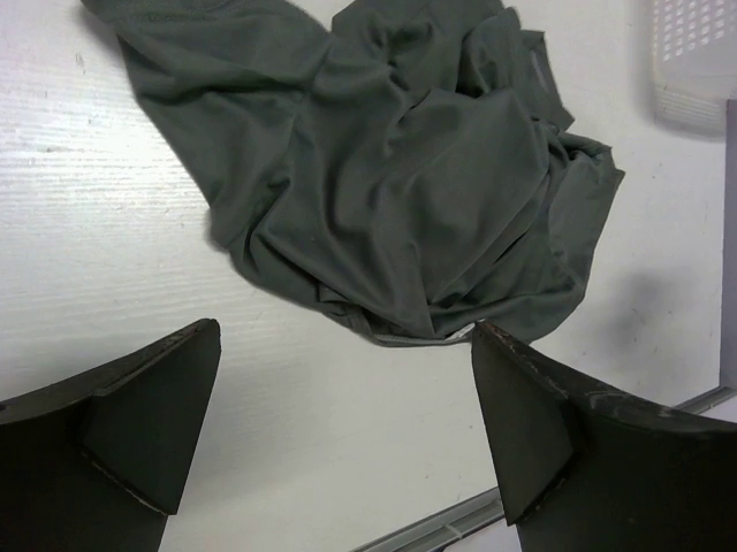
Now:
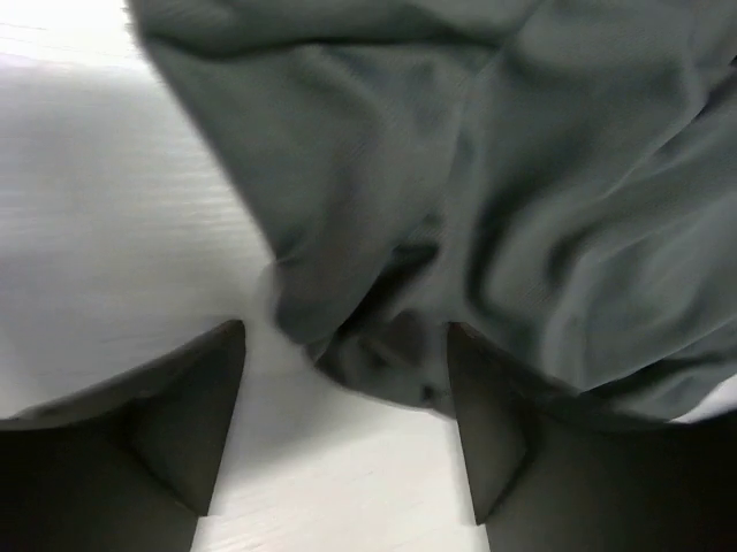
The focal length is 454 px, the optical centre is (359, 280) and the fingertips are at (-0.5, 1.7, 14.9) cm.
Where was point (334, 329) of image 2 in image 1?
[243, 233]
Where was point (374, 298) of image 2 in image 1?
[263, 214]
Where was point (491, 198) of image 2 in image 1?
[327, 166]
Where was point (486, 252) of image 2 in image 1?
[331, 197]
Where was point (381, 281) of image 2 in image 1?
[265, 205]
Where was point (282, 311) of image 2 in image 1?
[213, 229]
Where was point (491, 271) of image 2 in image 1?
[336, 208]
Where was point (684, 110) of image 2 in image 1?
[401, 105]
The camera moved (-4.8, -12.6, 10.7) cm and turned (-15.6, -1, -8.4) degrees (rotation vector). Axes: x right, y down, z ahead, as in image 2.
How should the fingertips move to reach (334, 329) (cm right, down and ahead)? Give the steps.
Same point in image 1: (243, 233)
Lens distortion: small
Corrected for the turn = (243, 233) rotated by (15.6, 1, 8.4) degrees = (261, 84)
Parallax in y = 84 - 329 = -245 px
Pixels from centre = 84 - 280 = -196 px
Depth = (focal length * move down - pixels from centre * move ahead) / parallax = (454 * (-12.6) - (-196) * 10.7) / (-245) = (-5720.4 - (-2097.2)) / (-245) = -3623.2 / (-245) = 14.8 cm
Right of the camera = (x - centre x) * depth / focal length = (334 - 359) * 14.8 / 454 = -0.8 cm
Down from the camera = (y - centre y) * depth / focal length = (329 - 280) * 14.8 / 454 = 1.6 cm
Offset = (right, down, depth) - fingertips = (-0.8, 1.6, 14.8) - (-0.5, 1.7, 14.9) = (-0.3, -0.1, -0.1) cm
Would the fingertips close on that exact spot? yes
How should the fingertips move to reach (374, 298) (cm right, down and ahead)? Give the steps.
Same point in image 1: (263, 214)
Lens distortion: small
Corrected for the turn = (263, 214) rotated by (15.6, 1, 8.4) degrees = (284, 66)
Parallax in y = 66 - 298 = -232 px
Pixels from centre = 66 - 280 = -214 px
Depth = (focal length * move down - pixels from centre * move ahead) / parallax = (454 * (-12.6) - (-214) * 10.7) / (-232) = (-5720.4 - (-2289.8)) / (-232) = -3430.6 / (-232) = 14.8 cm
Right of the camera = (x - centre x) * depth / focal length = (374 - 359) * 14.8 / 454 = 0.5 cm
Down from the camera = (y - centre y) * depth / focal length = (298 - 280) * 14.8 / 454 = 0.6 cm
Offset = (right, down, depth) - fingertips = (0.5, 0.6, 14.8) - (-0.5, 1.7, 14.9) = (1.0, -1.1, -0.1) cm
Would the fingertips close on that exact spot? maybe
